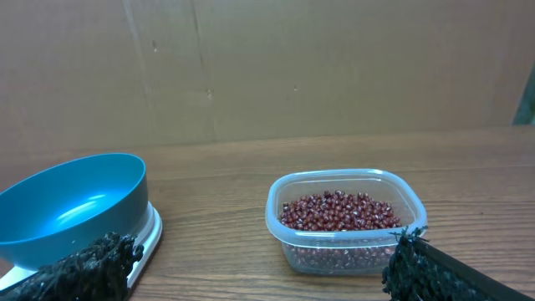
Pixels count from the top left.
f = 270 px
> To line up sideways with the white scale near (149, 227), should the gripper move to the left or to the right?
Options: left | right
left
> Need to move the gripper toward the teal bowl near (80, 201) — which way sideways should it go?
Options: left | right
left
